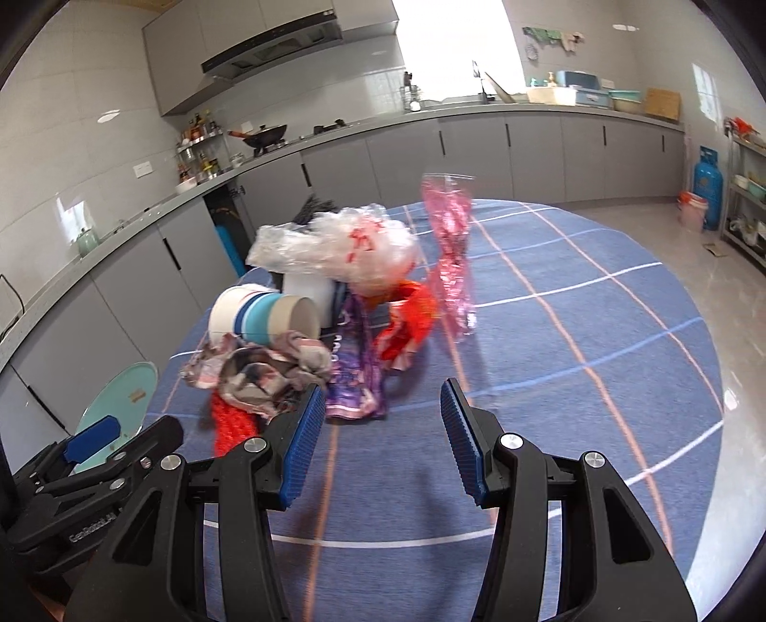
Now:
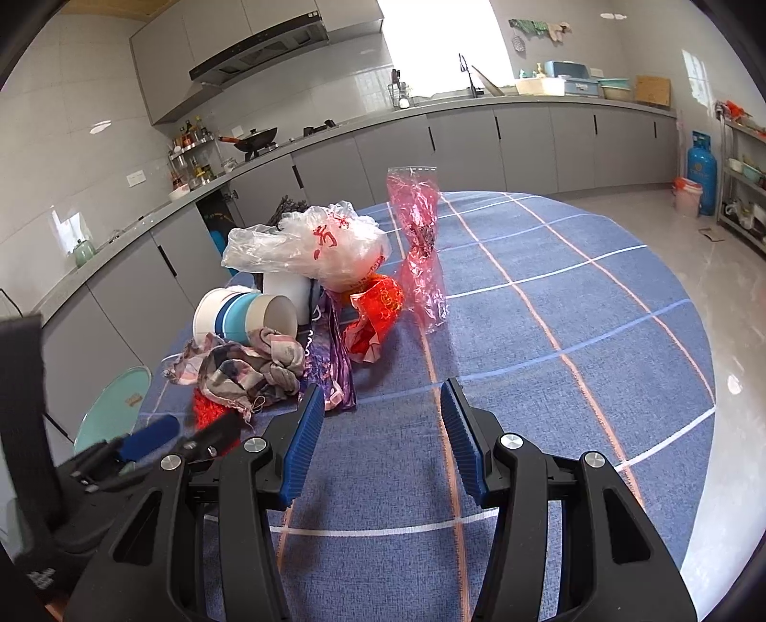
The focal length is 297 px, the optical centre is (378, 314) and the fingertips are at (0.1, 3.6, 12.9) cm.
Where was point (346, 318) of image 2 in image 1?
[372, 324]
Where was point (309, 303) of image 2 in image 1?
[333, 306]
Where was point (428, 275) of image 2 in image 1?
[460, 284]
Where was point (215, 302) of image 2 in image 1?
[234, 301]
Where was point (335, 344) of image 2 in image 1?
[366, 350]
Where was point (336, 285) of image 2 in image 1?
[368, 290]
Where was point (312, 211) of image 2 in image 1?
[347, 212]
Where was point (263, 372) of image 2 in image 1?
[289, 377]
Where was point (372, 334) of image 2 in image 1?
[404, 341]
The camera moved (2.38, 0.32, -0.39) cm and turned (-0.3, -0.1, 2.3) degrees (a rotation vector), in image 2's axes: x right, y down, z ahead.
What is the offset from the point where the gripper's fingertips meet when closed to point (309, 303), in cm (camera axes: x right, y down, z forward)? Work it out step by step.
In image 1: (333, 306)
Lens distortion: small
With the camera's turn undone = (333, 306) rotated by (0.3, 0.1, -2.3) degrees = (333, 306)
Parallax in x = 333 - 309 = 24 px
Pixels from centre = 333 - 378 = -45 px
Depth = (focal length × move right - pixels from centre × move ahead) / parallax = (297 × 2.38 - (-45) × (-0.39)) / 24 = (706.86 - 17.55) / 24 = 689.31 / 24 = 28.7 cm
Right of the camera = (x - centre x) × depth / focal length = (309 - 378) × 28.7 / 297 = -6.7 cm
Down from the camera = (y - centre y) × depth / focal length = (303 - 314) × 28.7 / 297 = -1.1 cm
From the fingertips = (right, down, depth) - fingertips = (-6.7, -1.1, 28.7) - (0.1, 3.6, 12.9) = (-6.8, -4.7, 15.8) cm
Between the fingers? no
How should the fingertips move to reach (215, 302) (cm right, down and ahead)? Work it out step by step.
In image 1: (234, 301)
Lens distortion: too large to triangulate
Depth by eye ≈ 25.2 cm
Right of the camera ≈ -15.5 cm
Down from the camera ≈ -1.1 cm
From the fingertips = (right, down, depth) - fingertips = (-15.5, -1.1, 25.2) - (0.1, 3.6, 12.9) = (-15.6, -4.7, 12.3) cm
Between the fingers? no
